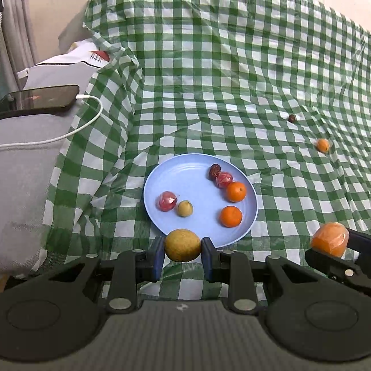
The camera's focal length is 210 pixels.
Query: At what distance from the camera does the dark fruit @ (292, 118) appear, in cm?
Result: 57.4
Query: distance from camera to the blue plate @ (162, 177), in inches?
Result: 15.4
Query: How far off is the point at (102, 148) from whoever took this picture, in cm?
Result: 33.8
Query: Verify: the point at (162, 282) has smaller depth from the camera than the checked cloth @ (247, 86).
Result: yes
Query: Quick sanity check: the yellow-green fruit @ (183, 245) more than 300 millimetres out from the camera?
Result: no
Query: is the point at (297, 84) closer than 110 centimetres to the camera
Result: yes
